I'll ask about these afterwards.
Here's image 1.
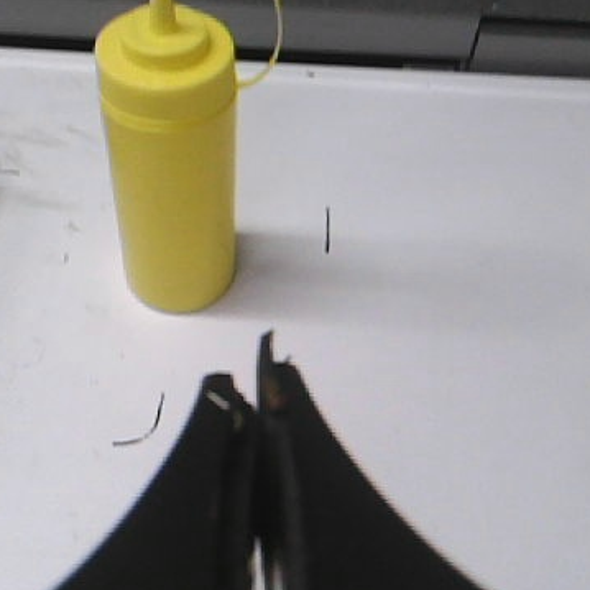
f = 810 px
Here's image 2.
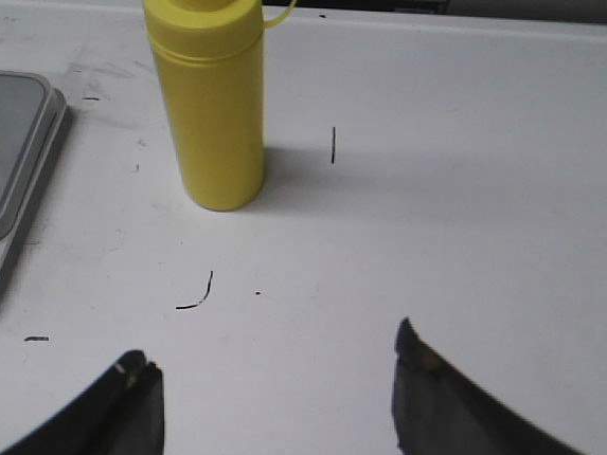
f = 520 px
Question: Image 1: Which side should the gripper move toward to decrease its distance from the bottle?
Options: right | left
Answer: left

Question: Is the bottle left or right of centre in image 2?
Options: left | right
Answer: left

